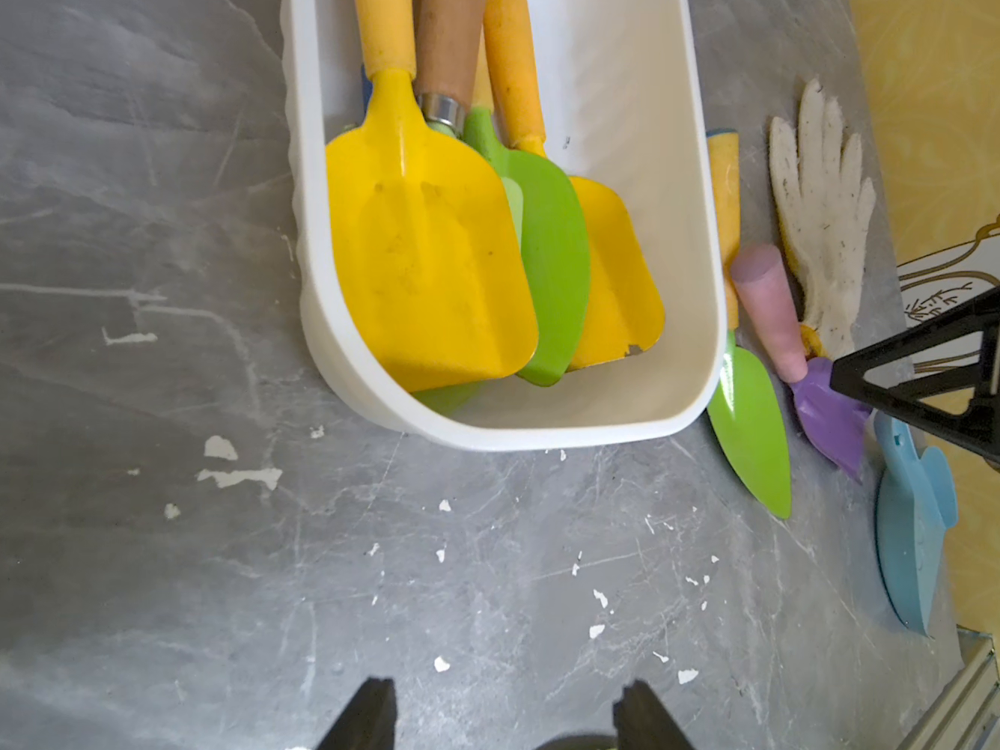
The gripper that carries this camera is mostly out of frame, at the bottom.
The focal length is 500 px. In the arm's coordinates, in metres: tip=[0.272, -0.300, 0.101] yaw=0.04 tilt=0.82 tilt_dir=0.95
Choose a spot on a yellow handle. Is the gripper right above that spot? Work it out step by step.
Yellow handle: at (504, 18)
Where the gripper would land: (342, 615)
Error right in the picture: about 0.050 m
Error up in the picture: about 0.226 m
Picture right, in the arm's axes = (cos(yaw), sin(yaw)) = (cos(0.04), sin(0.04)) = (0.999, 0.040)
Picture up, in the arm's axes = (-sin(yaw), cos(yaw)) = (-0.040, 0.999)
Move = error right * picture right + error up * picture up = 0.050 * (0.999, 0.040) + 0.226 * (-0.040, 0.999) = (0.041, 0.228) m
New position = tip + move = (0.272, -0.300) + (0.041, 0.228) = (0.313, -0.072) m
Distance to move = sqrt(0.041^2 + 0.228^2) = 0.232 m
Lined up (within 0.02 m)? 0.232 >= 0.02, so no
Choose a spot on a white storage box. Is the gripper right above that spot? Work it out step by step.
White storage box: at (614, 37)
Where the gripper would land: (342, 615)
Error right in the picture: about 0.108 m
Error up in the picture: about 0.241 m
Picture right, in the arm's axes = (cos(yaw), sin(yaw)) = (cos(0.04), sin(0.04)) = (0.999, 0.040)
Picture up, in the arm's axes = (-sin(yaw), cos(yaw)) = (-0.040, 0.999)
Move = error right * picture right + error up * picture up = 0.108 * (0.999, 0.040) + 0.241 * (-0.040, 0.999) = (0.098, 0.245) m
New position = tip + move = (0.272, -0.300) + (0.098, 0.245) = (0.370, -0.055) m
Distance to move = sqrt(0.098^2 + 0.245^2) = 0.264 m
Lined up (within 0.02 m)? 0.264 >= 0.02, so no
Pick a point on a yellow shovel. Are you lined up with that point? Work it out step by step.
Yellow shovel: at (425, 239)
Where the gripper would land: (342, 615)
Error right in the picture: about 0.016 m
Error up in the picture: about 0.123 m
Picture right, in the arm's axes = (cos(yaw), sin(yaw)) = (cos(0.04), sin(0.04)) = (0.999, 0.040)
Picture up, in the arm's axes = (-sin(yaw), cos(yaw)) = (-0.040, 0.999)
Move = error right * picture right + error up * picture up = 0.016 * (0.999, 0.040) + 0.123 * (-0.040, 0.999) = (0.011, 0.124) m
New position = tip + move = (0.272, -0.300) + (0.011, 0.124) = (0.283, -0.176) m
Distance to move = sqrt(0.011^2 + 0.124^2) = 0.124 m
Lined up (within 0.02 m)? 0.124 >= 0.02, so no
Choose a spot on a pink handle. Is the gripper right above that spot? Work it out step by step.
Pink handle: at (754, 271)
Where the gripper would land: (342, 615)
Error right in the picture: about 0.201 m
Error up in the picture: about 0.151 m
Picture right, in the arm's axes = (cos(yaw), sin(yaw)) = (cos(0.04), sin(0.04)) = (0.999, 0.040)
Picture up, in the arm's axes = (-sin(yaw), cos(yaw)) = (-0.040, 0.999)
Move = error right * picture right + error up * picture up = 0.201 * (0.999, 0.040) + 0.151 * (-0.040, 0.999) = (0.195, 0.159) m
New position = tip + move = (0.272, -0.300) + (0.195, 0.159) = (0.467, -0.141) m
Distance to move = sqrt(0.195^2 + 0.159^2) = 0.252 m
Lined up (within 0.02 m)? 0.252 >= 0.02, so no
